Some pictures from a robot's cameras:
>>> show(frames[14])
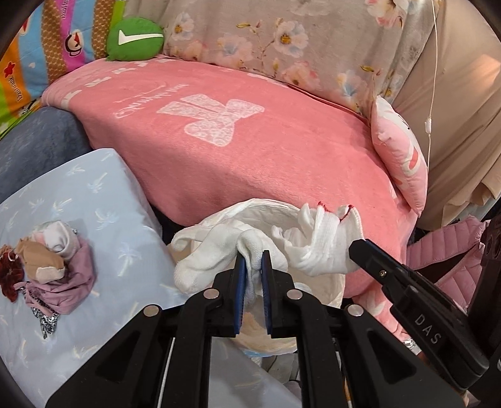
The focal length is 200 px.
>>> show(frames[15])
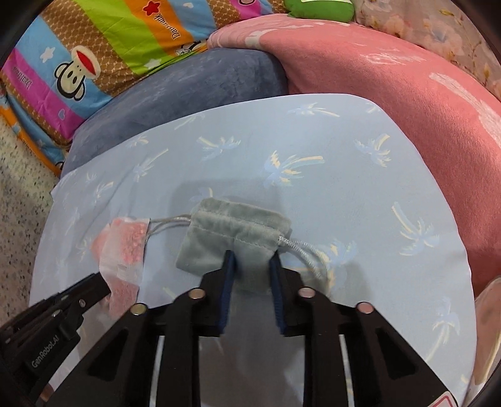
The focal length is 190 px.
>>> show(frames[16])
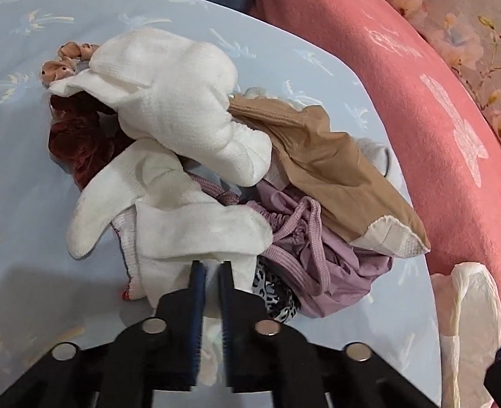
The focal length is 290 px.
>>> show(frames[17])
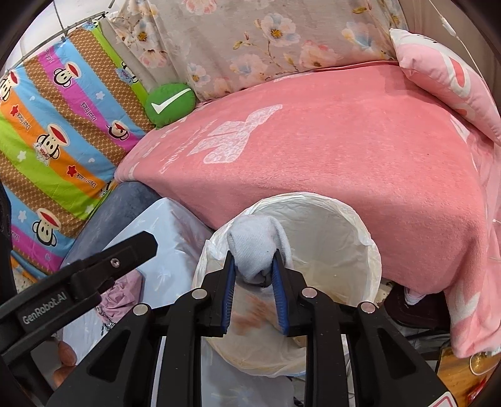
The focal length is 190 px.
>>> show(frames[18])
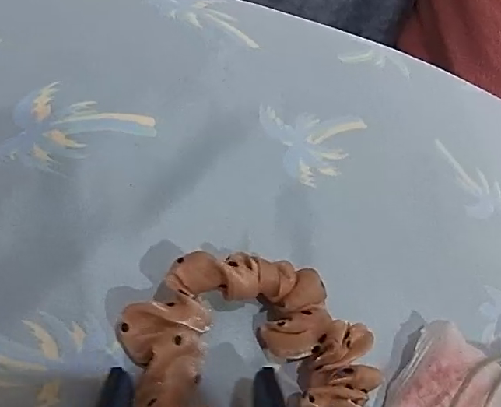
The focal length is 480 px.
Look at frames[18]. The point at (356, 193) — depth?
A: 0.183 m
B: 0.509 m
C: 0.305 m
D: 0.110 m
A

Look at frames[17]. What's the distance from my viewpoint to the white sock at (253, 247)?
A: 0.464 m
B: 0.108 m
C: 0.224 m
B

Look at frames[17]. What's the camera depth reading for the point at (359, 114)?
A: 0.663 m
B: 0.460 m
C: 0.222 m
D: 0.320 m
D

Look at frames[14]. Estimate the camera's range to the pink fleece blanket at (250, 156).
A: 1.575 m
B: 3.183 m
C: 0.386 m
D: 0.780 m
C

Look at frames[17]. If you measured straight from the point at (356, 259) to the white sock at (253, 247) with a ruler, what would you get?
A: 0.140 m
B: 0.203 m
B

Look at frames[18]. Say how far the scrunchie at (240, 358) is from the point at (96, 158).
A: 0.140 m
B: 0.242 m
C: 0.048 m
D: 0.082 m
D

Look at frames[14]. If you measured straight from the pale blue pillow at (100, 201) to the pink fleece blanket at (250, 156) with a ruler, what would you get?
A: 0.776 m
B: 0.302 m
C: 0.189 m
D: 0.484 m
B

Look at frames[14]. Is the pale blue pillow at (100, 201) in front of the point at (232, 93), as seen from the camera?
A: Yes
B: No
A

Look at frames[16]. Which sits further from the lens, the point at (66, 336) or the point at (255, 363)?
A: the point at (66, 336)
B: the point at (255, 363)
A

